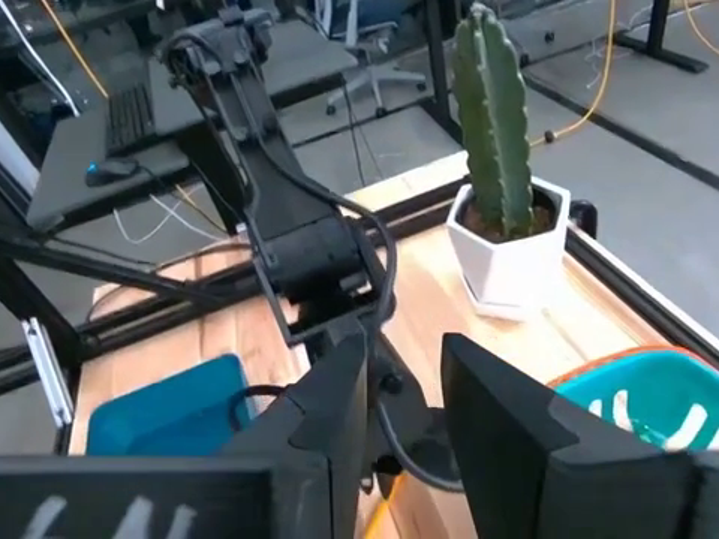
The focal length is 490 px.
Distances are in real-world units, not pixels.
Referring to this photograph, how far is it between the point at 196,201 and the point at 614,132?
7.647 feet

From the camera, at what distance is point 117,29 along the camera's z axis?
11.162 feet

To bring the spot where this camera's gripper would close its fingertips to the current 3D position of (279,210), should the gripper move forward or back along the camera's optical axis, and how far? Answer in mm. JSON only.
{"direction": "forward", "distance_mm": 240}

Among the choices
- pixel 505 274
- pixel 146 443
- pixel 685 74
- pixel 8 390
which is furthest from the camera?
pixel 685 74

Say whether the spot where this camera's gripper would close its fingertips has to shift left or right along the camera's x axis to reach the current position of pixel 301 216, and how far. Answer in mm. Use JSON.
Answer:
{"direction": "left", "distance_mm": 52}

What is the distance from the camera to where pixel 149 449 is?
0.597 meters

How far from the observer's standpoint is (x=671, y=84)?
279.0 centimetres

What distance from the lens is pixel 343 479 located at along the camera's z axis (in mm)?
66

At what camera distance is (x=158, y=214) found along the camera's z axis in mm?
2811

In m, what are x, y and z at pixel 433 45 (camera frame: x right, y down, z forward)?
(0.446, -1.347, 2.907)

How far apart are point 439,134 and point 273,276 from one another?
108.30 inches

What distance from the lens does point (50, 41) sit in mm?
3172

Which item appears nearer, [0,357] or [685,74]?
[0,357]

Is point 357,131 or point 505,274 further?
point 357,131

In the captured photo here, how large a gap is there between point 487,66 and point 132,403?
544mm

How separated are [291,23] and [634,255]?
1509mm

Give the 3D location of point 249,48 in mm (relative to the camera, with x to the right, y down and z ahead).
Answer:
(-84, -168, 368)

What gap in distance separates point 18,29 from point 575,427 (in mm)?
3988

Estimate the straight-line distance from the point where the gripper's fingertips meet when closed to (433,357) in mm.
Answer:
515

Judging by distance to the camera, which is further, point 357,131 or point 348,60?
point 357,131

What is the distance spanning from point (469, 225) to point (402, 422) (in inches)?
12.06

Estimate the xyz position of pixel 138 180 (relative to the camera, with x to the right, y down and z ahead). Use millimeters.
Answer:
(-481, -194, 1053)

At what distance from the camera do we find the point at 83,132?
131.8 cm

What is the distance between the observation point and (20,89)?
3.212m

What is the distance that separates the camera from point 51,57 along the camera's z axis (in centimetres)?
323.0

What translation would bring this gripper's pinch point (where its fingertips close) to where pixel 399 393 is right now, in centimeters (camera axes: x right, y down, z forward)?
(1.9, 7.5, 25.8)

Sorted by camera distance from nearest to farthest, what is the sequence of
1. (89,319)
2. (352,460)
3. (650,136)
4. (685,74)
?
(352,460)
(89,319)
(650,136)
(685,74)
